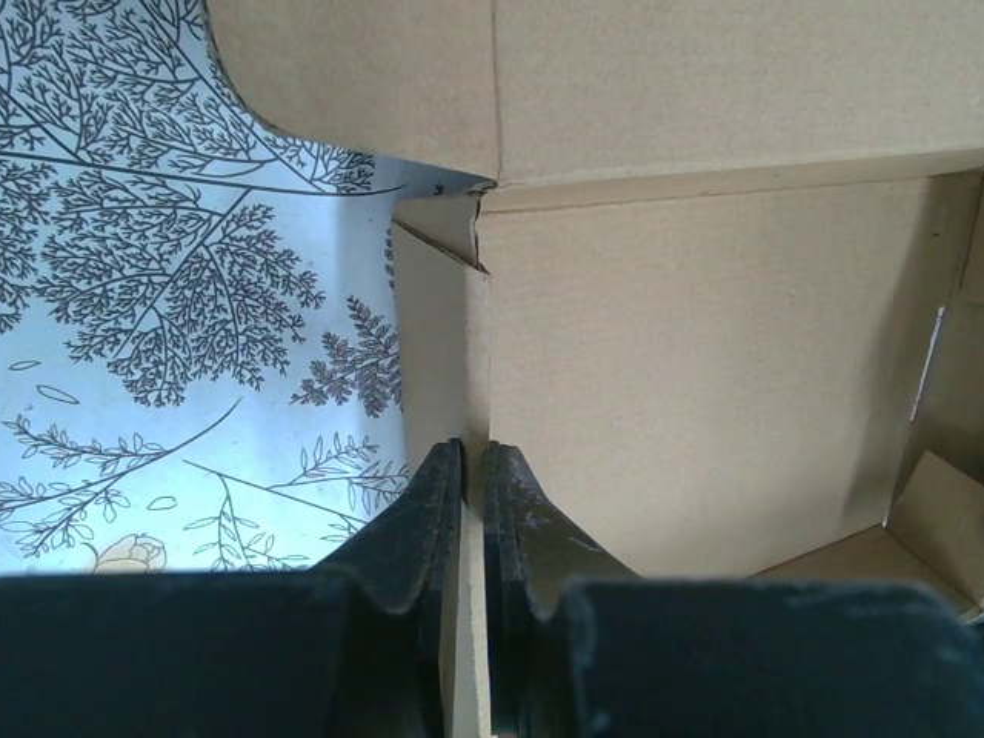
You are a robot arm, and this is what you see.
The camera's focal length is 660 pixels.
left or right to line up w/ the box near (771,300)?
Right

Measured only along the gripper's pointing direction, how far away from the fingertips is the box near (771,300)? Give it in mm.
99 mm

